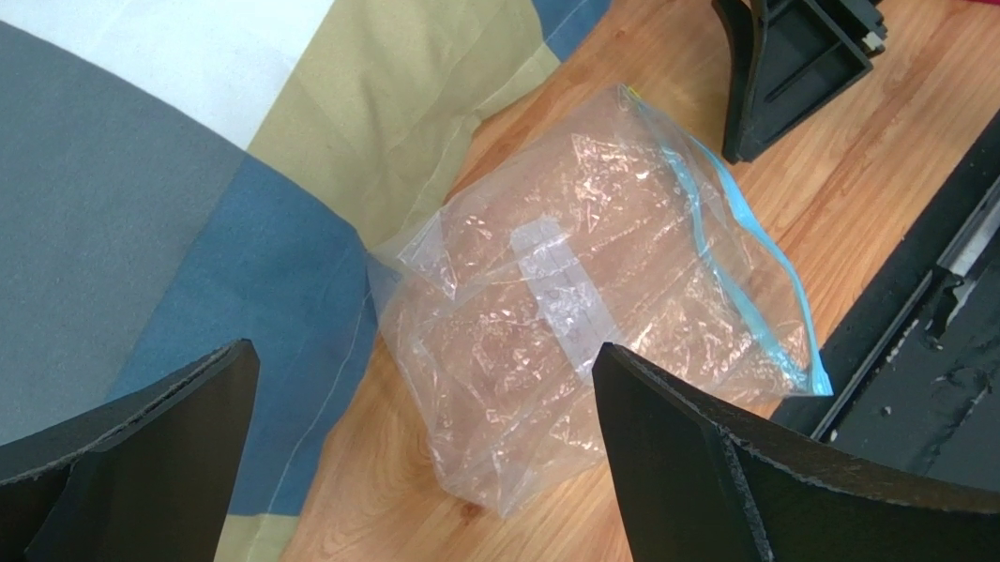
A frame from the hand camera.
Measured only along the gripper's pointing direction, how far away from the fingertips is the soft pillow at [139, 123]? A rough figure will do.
Roughly 0.15 m
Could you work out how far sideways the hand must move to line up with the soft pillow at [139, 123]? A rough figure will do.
Left 0.13 m
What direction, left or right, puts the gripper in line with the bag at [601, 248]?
Right
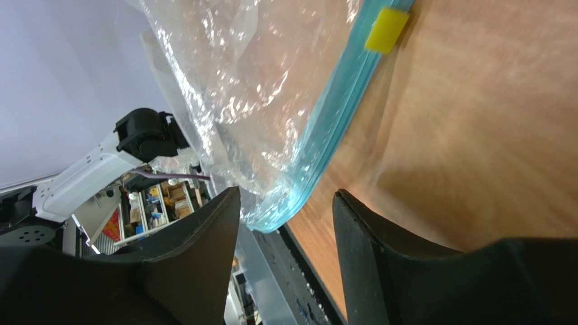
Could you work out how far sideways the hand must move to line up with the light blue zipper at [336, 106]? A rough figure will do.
Right 0.02 m
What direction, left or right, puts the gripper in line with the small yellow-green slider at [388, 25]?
Right
